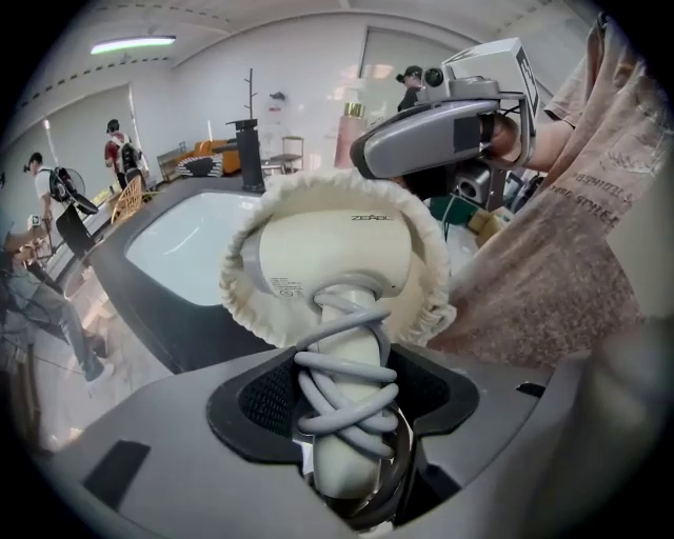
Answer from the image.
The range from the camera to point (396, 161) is 73 mm.
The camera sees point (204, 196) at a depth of 381 mm.
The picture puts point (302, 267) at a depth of 94 mm.
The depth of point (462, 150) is 67 mm.
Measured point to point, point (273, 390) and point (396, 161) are 126 mm apart.
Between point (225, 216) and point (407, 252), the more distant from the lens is point (225, 216).
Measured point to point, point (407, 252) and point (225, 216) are 497 mm apart.
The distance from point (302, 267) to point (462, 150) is 119 mm.
